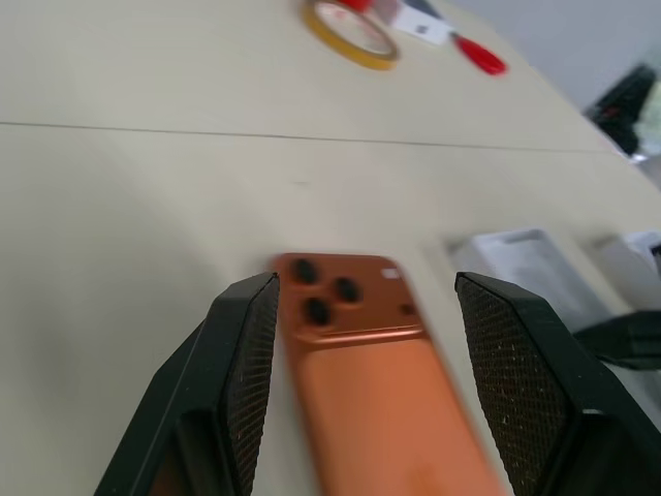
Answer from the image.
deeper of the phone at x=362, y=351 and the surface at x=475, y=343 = phone at x=362, y=351
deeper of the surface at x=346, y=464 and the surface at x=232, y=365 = surface at x=346, y=464
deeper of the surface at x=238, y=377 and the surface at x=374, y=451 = surface at x=374, y=451
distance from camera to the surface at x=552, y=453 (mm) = 61
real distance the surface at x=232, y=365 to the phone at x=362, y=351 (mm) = 110
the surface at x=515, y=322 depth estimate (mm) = 72
